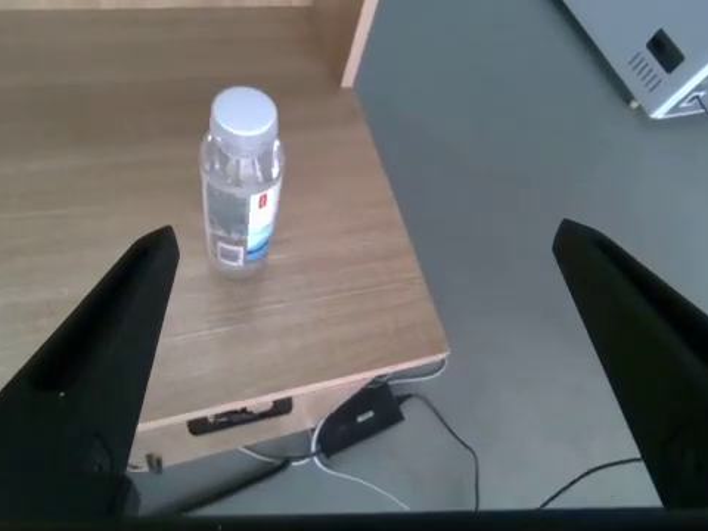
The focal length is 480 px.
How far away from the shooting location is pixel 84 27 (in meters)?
0.49

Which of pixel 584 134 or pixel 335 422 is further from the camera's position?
pixel 584 134

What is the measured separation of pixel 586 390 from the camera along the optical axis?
136.6 centimetres

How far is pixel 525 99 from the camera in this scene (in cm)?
177.2

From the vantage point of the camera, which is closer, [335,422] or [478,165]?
[335,422]

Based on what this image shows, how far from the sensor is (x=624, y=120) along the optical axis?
1.86m

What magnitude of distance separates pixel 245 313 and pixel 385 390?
82.2 centimetres

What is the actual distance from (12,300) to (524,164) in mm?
1580

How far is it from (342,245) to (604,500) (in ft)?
3.85

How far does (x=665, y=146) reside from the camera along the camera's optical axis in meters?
1.86

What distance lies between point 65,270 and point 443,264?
3.704 feet

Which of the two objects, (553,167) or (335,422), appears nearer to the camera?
(335,422)

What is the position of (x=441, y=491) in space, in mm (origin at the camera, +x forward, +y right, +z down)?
(1152, 206, 539)

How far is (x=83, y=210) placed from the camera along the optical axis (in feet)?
1.38

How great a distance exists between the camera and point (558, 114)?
1786 mm

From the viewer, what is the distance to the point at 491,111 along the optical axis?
1.70 m

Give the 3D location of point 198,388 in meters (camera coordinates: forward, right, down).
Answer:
(0.389, -0.129, 0.102)
